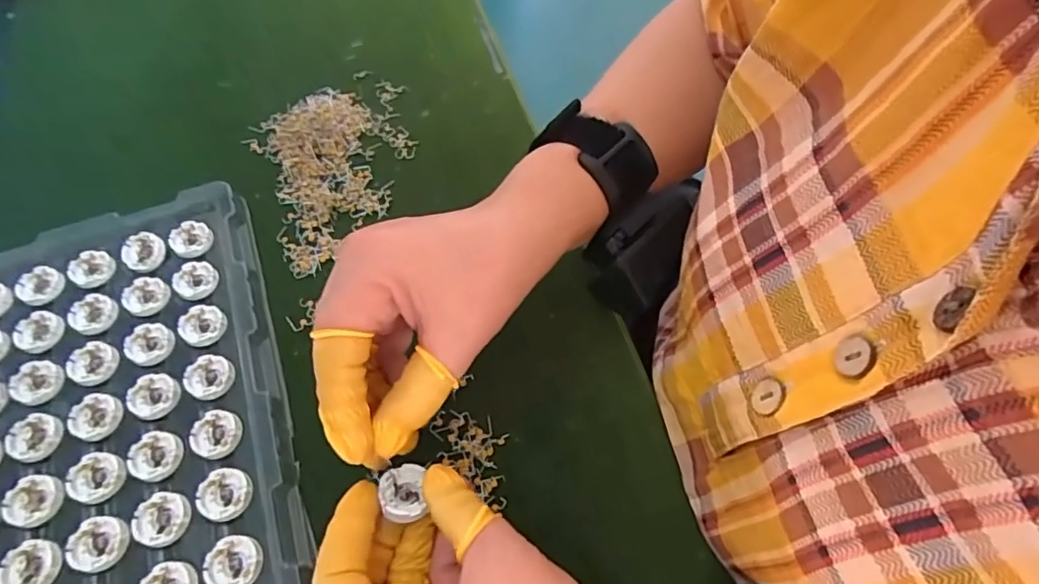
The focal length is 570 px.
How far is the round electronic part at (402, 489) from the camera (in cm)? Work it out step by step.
Edge pixels: (403, 464), (402, 523)
True span ≈ 2.4 cm
Span in the image = √((403 - 402)² + (523 - 464)²) = 59 px
Depth = focal length · true span / span in the image = 570 · 2.4 / 59 = 23.2 cm
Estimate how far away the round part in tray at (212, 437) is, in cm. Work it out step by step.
Edge pixels: (189, 435), (242, 435)
True span ≈ 2.6 cm
Span in the image = 242 - 189 = 53 px
Depth = focal length · true span / span in the image = 570 · 2.6 / 53 = 28.0 cm
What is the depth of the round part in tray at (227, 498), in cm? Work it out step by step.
Edge pixels: (195, 494), (252, 494)
True span ≈ 2.7 cm
Span in the image = 252 - 195 = 57 px
Depth = focal length · true span / span in the image = 570 · 2.7 / 57 = 27.0 cm
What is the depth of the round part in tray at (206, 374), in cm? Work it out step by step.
Edge pixels: (183, 377), (235, 377)
True span ≈ 2.7 cm
Span in the image = 235 - 183 = 52 px
Depth = focal length · true span / span in the image = 570 · 2.7 / 52 = 29.6 cm
